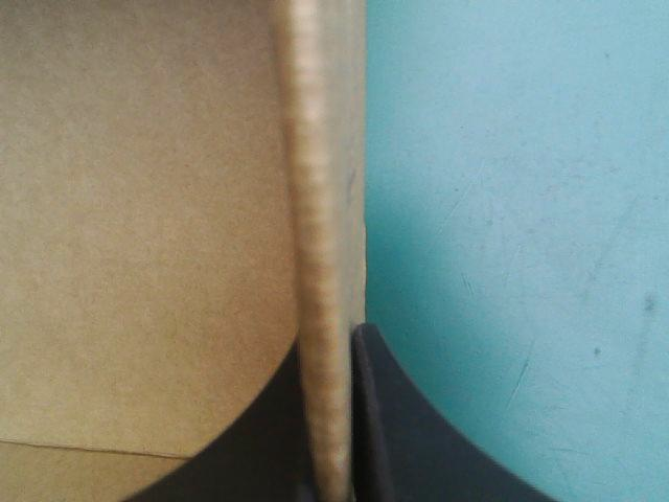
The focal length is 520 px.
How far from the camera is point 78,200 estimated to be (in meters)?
0.172

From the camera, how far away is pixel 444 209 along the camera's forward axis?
0.311 m

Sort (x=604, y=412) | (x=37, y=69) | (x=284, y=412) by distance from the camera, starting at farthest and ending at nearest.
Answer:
(x=604, y=412), (x=37, y=69), (x=284, y=412)

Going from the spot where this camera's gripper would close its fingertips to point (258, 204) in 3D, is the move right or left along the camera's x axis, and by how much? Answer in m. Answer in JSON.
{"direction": "left", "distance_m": 0.025}

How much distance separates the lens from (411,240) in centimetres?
31.3

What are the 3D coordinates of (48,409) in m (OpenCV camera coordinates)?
(-0.107, 0.069, 0.196)

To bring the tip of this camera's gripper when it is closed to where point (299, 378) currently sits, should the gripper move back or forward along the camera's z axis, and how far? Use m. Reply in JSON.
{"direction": "back", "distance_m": 0.030}

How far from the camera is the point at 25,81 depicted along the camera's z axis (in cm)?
16.3

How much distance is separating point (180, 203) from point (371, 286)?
0.555 feet

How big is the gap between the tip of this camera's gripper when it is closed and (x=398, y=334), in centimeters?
19.0

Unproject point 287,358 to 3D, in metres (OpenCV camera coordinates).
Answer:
(-0.009, 0.026, 0.101)

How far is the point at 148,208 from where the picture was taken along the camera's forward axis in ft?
0.557

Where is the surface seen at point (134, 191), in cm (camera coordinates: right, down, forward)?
(-6.5, -1.1, 16.9)

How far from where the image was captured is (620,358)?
0.910 feet

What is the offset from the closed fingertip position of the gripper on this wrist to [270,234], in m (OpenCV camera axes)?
(-0.022, -0.030, 0.044)

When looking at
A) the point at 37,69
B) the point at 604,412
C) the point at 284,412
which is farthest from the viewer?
the point at 604,412

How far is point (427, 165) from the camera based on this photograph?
31.8 centimetres

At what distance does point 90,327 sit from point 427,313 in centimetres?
18.6

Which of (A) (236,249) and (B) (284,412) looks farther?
(A) (236,249)

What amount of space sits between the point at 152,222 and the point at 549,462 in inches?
9.45

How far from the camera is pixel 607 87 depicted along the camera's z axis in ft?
0.987

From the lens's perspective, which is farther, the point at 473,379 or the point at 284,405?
the point at 473,379

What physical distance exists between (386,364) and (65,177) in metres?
0.128

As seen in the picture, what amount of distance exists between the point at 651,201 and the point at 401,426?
10.59 inches

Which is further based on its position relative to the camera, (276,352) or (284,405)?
(276,352)

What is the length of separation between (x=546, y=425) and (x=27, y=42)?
0.953 ft

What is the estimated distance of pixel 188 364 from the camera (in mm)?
183
